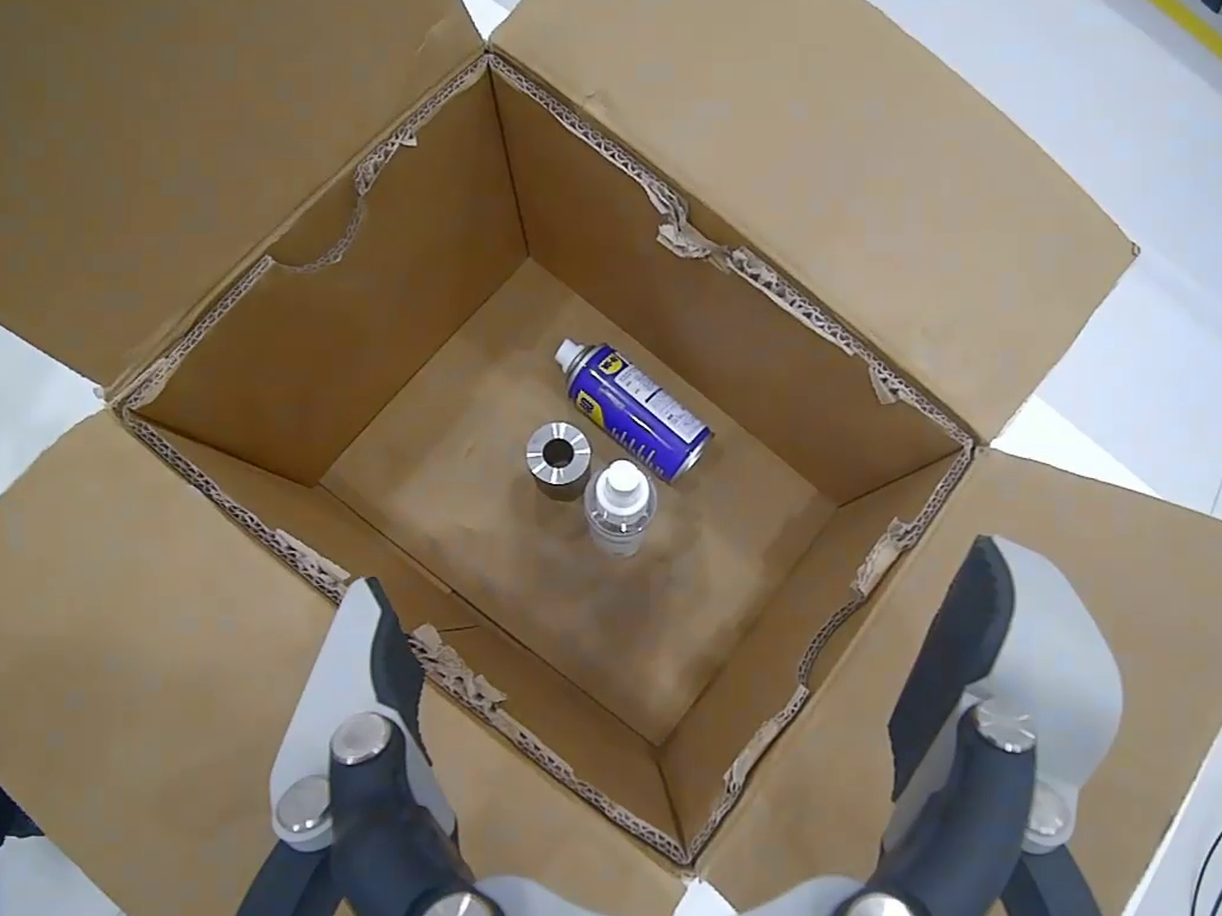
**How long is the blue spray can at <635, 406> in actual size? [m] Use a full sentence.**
The physical length of the blue spray can at <635, 406> comes to roughly 0.116 meters.

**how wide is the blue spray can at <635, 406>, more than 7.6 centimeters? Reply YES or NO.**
NO

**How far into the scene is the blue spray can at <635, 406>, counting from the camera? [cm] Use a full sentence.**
Seen from the camera, the blue spray can at <635, 406> lies at a depth of 36.1 centimeters.

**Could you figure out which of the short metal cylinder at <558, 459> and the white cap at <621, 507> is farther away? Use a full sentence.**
Of the short metal cylinder at <558, 459> and the white cap at <621, 507>, the one sitting further away is the short metal cylinder.

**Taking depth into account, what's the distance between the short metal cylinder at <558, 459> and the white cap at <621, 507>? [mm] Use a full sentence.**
The distance of the short metal cylinder at <558, 459> from the white cap at <621, 507> is about 98 millimeters.

